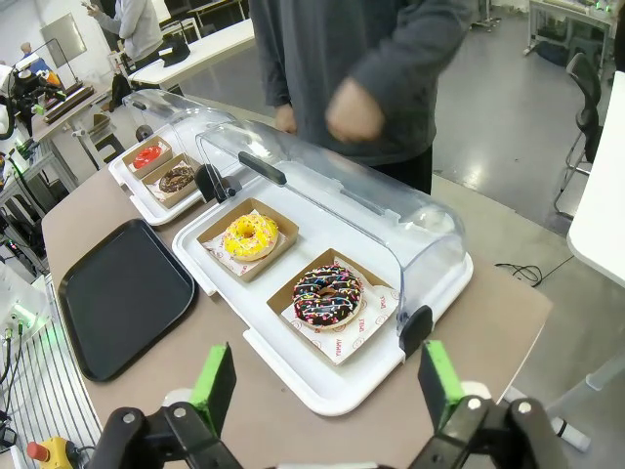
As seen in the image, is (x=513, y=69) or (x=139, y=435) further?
(x=513, y=69)

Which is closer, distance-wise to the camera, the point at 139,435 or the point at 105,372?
the point at 139,435

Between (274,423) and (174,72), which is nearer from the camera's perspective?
(274,423)

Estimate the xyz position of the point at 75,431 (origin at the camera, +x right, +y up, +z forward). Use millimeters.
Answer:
(-511, -408, 554)

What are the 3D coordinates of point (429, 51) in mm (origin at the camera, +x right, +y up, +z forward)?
(153, 251, 401)

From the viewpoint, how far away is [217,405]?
10.7 centimetres

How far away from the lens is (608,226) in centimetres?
46.9

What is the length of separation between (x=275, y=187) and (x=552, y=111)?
2.56 metres

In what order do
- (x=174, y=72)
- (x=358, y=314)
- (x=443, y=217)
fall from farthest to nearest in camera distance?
(x=174, y=72) > (x=358, y=314) > (x=443, y=217)

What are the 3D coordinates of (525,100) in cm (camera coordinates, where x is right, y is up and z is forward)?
(170.1, 113.2, 229.4)

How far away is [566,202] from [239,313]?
1.89 m

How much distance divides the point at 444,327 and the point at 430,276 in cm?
9.9

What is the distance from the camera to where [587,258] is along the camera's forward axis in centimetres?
44.6

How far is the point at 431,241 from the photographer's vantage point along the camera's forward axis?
0.35m

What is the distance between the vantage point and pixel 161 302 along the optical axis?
1.849 feet

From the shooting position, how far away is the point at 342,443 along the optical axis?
36.4 centimetres

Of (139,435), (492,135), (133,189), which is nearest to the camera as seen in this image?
(139,435)

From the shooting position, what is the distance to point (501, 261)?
56.60 inches

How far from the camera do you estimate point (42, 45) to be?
10.371 feet

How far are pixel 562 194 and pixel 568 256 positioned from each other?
48.2 cm

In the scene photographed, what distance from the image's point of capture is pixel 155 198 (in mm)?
757

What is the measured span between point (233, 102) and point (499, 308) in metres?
3.02

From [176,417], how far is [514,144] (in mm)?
2426
